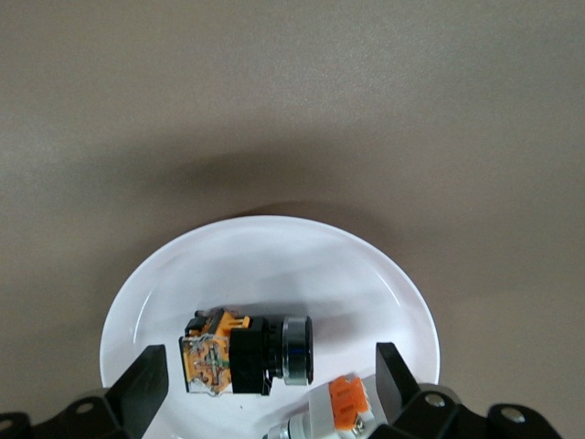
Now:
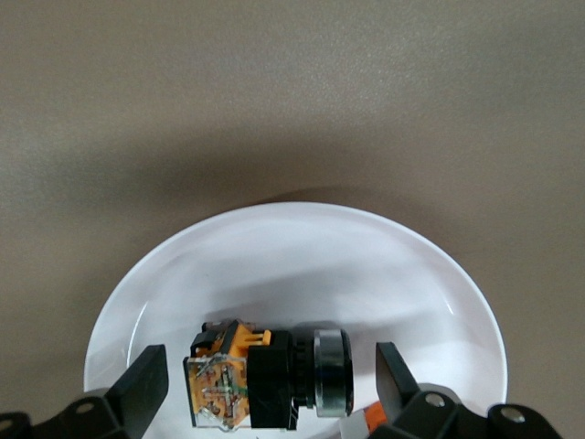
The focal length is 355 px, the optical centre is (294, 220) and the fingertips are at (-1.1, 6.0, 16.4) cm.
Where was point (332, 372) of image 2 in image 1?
[296, 350]
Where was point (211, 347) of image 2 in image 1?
[201, 329]
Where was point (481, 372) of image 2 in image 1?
[420, 349]
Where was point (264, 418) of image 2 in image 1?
[243, 385]
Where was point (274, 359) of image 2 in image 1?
[251, 340]
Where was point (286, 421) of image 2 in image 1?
[260, 388]
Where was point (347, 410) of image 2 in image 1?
[308, 379]
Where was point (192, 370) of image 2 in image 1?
[186, 347]
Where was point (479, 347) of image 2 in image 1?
[418, 329]
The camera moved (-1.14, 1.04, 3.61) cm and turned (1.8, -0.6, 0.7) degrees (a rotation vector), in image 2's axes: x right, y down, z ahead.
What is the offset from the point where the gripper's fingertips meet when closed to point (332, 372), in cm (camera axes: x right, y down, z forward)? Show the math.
Match in image 1: (296, 350)
Lens distortion: small
Without the rotation = (296, 350) rotated by (-1.8, 0.6, -0.7) degrees = (301, 363)
Shift in x = 301 - 332 = -31 px
Pixels from centre = 301 - 294 = 7 px
Depth = (focal length * move right - pixels from centre * move ahead) / shift = (355 * (-1.14) - 7 * 3.61) / (-31) = (-404.7 - 25.27) / (-31) = -429.97 / (-31) = 13.9 cm
Right of the camera = (x - centre x) * depth / focal length = (332 - 294) * 13.9 / 355 = 1.5 cm
Down from the camera = (y - centre y) * depth / focal length = (372 - 220) * 13.9 / 355 = 6.0 cm
From the fingertips = (right, down, depth) - fingertips = (1.5, 6.0, 13.9) - (-1.1, 6.0, 16.4) = (2.6, 0.0, -2.5) cm
Between the fingers? maybe
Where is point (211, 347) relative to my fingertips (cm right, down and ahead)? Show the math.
Match in image 1: (201, 329)
Lens distortion: small
Without the rotation = (201, 329) rotated by (-1.8, 0.6, -0.7) degrees = (205, 342)
Shift in x = 205 - 211 = -6 px, too small to triangulate
Depth ≈ 15.4 cm
Right of the camera = (x - centre x) * depth / focal length = (211 - 294) * 15.4 / 355 = -3.6 cm
Down from the camera = (y - centre y) * depth / focal length = (347 - 220) * 15.4 / 355 = 5.5 cm
From the fingertips = (right, down, depth) - fingertips = (-3.6, 5.5, 15.4) - (-1.1, 6.0, 16.4) = (-2.5, -0.5, -1.0) cm
Between the fingers? maybe
